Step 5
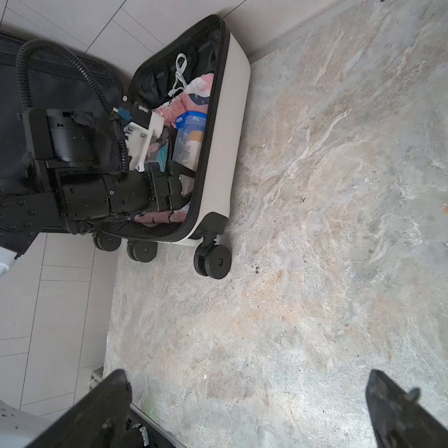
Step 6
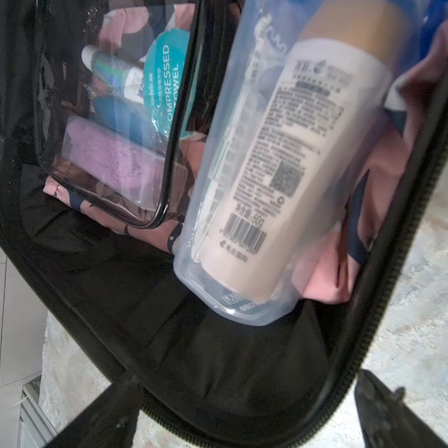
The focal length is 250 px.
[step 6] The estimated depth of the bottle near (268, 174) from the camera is 0.105 metres.
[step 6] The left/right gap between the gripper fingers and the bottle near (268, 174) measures 0.013 metres right.
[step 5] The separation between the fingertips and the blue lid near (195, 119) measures 0.407 metres.
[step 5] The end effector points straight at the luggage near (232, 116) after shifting 0.012 metres left and 0.072 metres up.
